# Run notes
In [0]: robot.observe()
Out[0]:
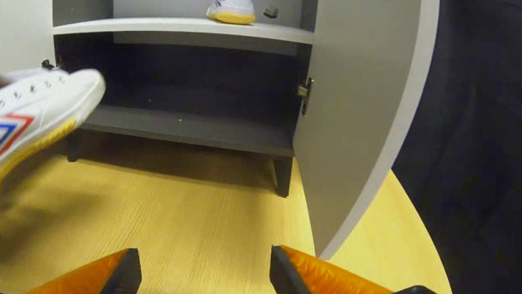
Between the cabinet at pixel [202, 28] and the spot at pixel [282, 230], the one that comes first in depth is the cabinet at pixel [202, 28].
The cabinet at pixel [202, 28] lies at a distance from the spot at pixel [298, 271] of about 0.363 m.
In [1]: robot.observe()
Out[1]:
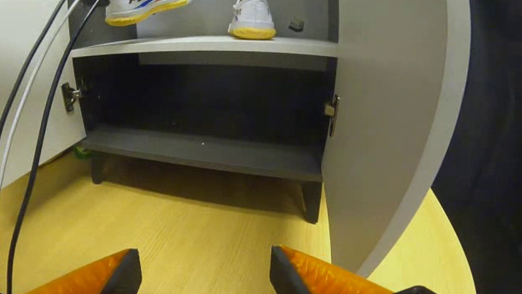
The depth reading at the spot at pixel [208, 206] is 0.490 m.
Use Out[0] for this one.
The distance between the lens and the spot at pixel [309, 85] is 0.370 m.
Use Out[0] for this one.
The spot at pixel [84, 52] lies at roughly 0.464 m from the camera.
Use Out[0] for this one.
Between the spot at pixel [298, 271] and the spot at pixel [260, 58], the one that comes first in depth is the spot at pixel [298, 271].
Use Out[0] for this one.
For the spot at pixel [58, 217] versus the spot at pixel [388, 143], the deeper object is the spot at pixel [58, 217].
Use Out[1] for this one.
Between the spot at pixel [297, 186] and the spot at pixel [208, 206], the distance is 0.197 m.
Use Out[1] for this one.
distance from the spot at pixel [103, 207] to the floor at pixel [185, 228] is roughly 0.181 m
